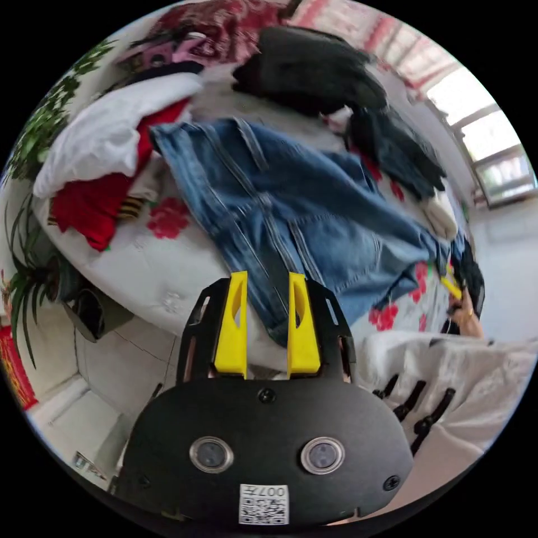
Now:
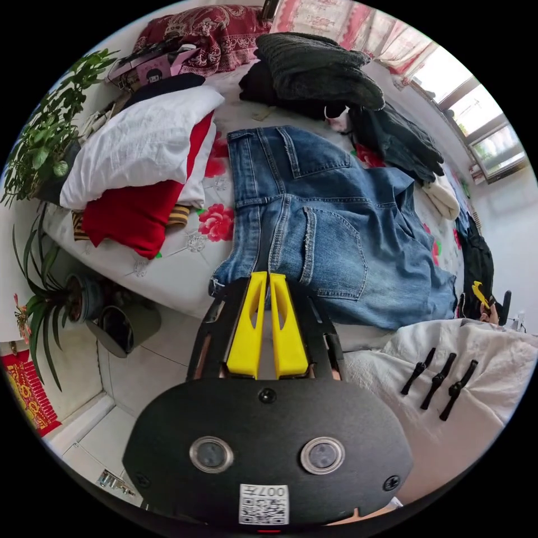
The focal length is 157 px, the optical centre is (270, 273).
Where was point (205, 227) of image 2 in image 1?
[154, 223]
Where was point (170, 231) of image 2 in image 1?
[121, 225]
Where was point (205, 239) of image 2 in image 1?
[151, 236]
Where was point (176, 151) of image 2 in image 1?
[119, 144]
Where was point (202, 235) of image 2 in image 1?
[148, 230]
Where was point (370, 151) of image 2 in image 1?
[364, 156]
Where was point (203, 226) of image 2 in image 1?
[152, 221]
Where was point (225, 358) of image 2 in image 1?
on the gripper
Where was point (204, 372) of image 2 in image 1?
on the gripper
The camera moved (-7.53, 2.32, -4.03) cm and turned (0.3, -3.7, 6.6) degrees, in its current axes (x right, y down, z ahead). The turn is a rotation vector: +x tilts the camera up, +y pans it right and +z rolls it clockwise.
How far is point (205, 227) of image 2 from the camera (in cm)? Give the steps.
Same point in image 1: (154, 223)
Lens distortion: too large to triangulate
Depth ≈ 27.9 cm
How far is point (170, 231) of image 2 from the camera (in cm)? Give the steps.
Same point in image 1: (121, 225)
Lens distortion: too large to triangulate
Depth ≈ 26.4 cm
